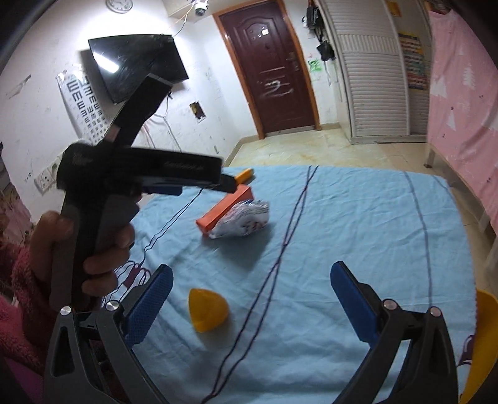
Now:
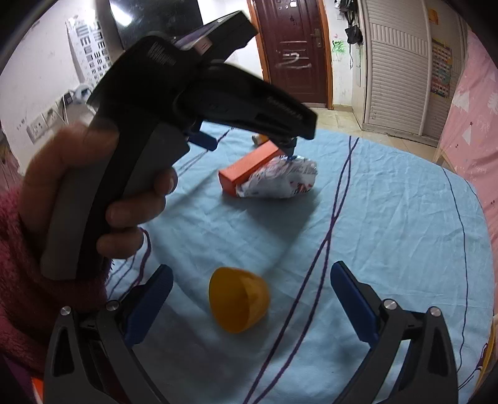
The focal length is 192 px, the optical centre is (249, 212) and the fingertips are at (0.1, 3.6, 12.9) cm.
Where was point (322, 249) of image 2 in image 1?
[273, 271]
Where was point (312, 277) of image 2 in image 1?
[263, 292]
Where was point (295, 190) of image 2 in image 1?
[251, 228]
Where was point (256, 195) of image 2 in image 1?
[223, 236]
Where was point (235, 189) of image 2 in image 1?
[208, 233]
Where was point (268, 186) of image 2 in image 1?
[227, 229]
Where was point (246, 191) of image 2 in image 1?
[216, 234]
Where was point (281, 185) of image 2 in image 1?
[237, 227]
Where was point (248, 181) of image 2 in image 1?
[215, 226]
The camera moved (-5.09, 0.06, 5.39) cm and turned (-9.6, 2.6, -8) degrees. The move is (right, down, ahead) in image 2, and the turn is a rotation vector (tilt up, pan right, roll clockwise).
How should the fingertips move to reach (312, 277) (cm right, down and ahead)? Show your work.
Match in image 1: (263, 292)
Lens distortion: too large to triangulate
Depth by eye ~ 13.2 cm
Right of the camera ~ 4.7 cm
Down from the camera ~ 4.9 cm
From the fingertips = (right, down, depth) - fingertips = (4.7, 4.9, 13.2) - (0.1, 3.6, 12.9) = (4.6, 1.3, 0.3) cm
Is that point where the fingertips would close? maybe
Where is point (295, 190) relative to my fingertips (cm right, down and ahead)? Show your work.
Match in image 1: (251, 228)
Lens distortion: small
Corrected for the turn = (251, 228) rotated by (9.6, -2.6, 8) degrees = (242, 195)
Parallax in x = 242 - 295 = -53 px
Pixels from centre = 242 - 249 = -7 px
Depth = (focal length * move right - pixels from centre * move ahead) / parallax = (192 * (-5.09) - (-7) * 5.39) / (-53) = (-977.28 - (-37.73)) / (-53) = -939.55 / (-53) = 17.7 cm
Right of the camera = (x - centre x) * depth / focal length = (295 - 249) * 17.7 / 192 = 4.2 cm
Down from the camera = (y - centre y) * depth / focal length = (190 - 212) * 17.7 / 192 = -2.0 cm
From the fingertips = (right, down, depth) - fingertips = (4.2, -2.0, 17.7) - (0.1, 3.6, 12.9) = (4.1, -5.6, 4.8) cm
Is that point where the fingertips would close? no
